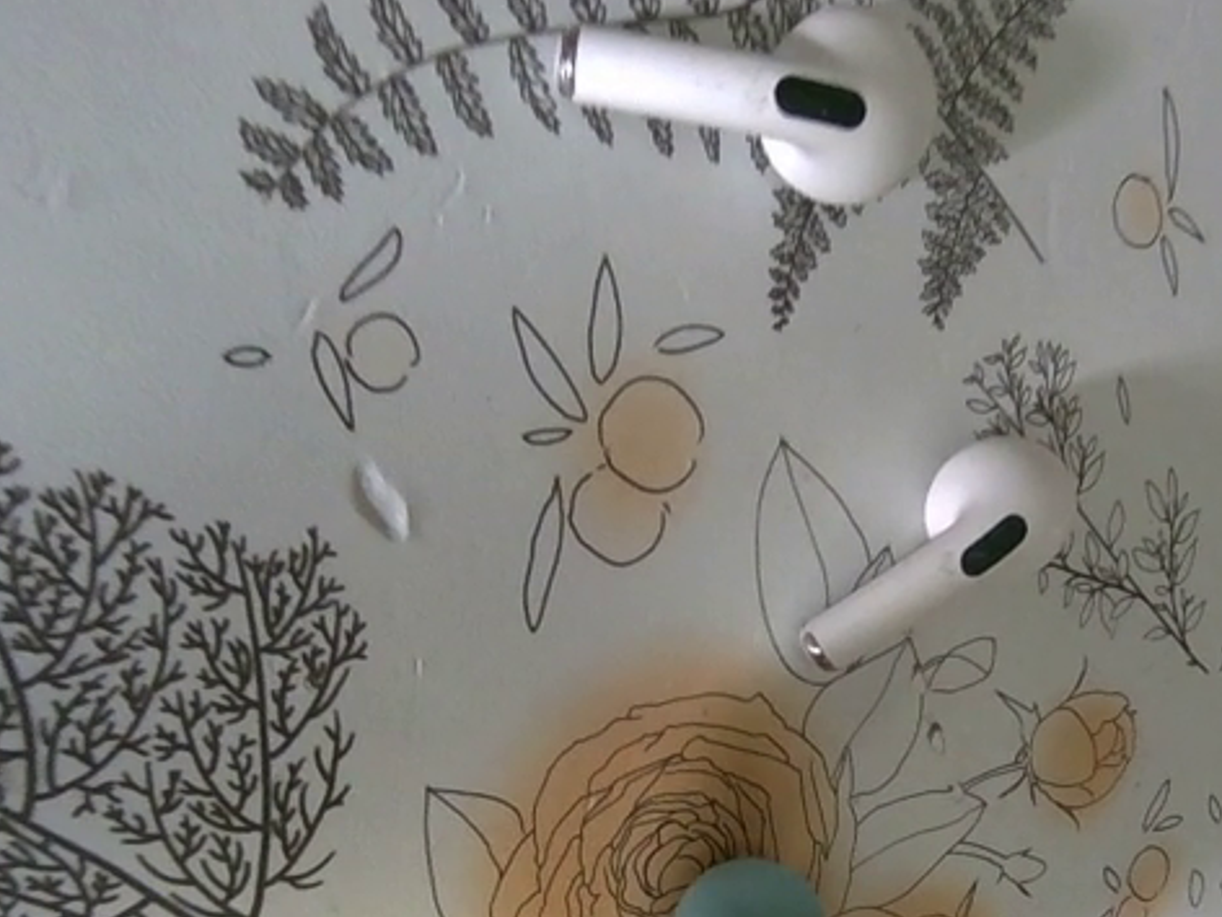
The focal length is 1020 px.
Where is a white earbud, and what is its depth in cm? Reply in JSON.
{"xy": [840, 102], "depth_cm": 8.0}
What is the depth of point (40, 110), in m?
0.067
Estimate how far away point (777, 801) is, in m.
0.107
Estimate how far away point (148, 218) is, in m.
0.071
